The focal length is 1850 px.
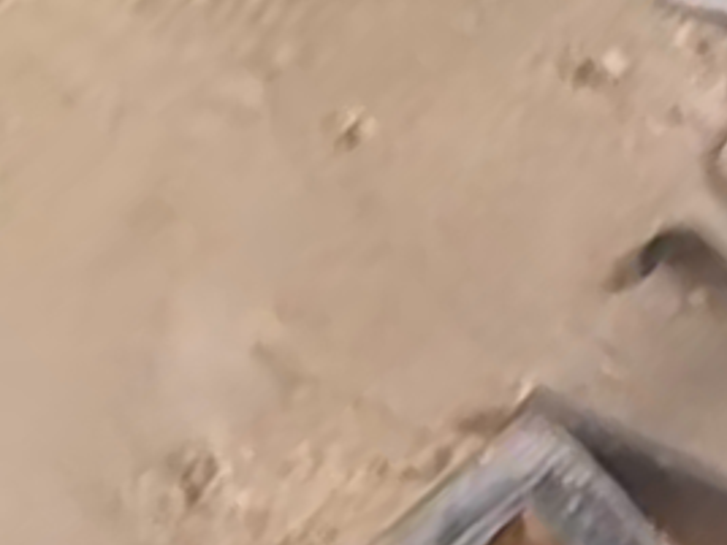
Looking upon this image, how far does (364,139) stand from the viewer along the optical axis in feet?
2.330

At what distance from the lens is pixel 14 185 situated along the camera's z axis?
28.27 inches

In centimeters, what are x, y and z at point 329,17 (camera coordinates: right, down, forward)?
(-1.2, -9.7, 72.6)

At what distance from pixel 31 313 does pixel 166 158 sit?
76 millimetres

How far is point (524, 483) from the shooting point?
523 millimetres

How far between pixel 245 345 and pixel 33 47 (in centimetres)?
14.5

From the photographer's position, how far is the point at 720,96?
697mm

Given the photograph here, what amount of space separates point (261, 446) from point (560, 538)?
0.178 metres

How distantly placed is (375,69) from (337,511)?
0.173 m

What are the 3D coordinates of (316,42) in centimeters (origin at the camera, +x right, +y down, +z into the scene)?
(-1.7, -8.8, 72.3)

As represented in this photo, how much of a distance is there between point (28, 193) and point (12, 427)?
0.296 ft

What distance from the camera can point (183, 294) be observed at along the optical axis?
27.47 inches

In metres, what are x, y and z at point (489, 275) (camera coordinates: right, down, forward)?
(0.047, 0.001, 0.689)

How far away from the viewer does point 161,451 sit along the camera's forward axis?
2.227ft

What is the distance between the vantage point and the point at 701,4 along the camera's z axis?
70.9cm

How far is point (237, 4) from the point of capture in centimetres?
73.3

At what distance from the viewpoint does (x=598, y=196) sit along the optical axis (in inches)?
27.25

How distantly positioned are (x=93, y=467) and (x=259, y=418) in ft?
0.198
